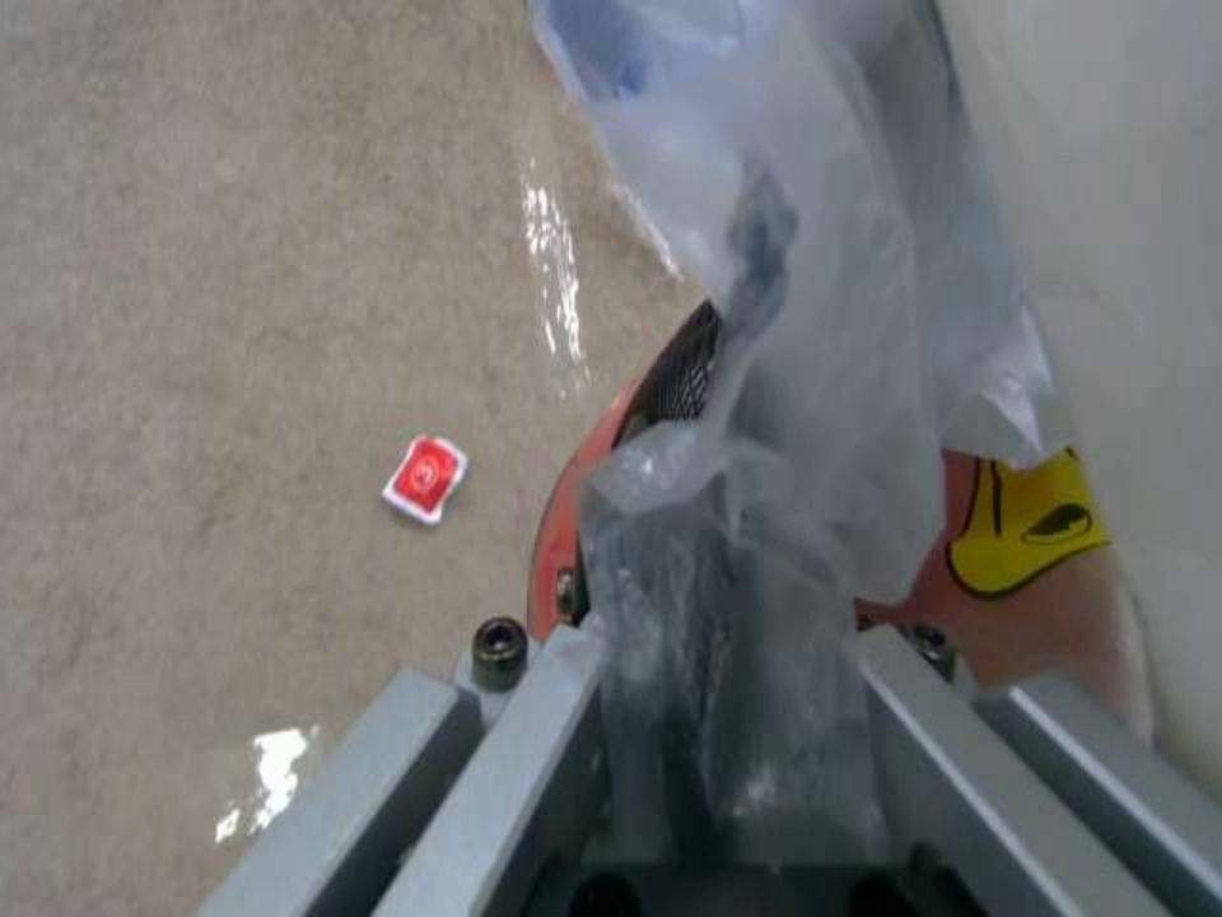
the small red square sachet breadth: 4.1 centimetres
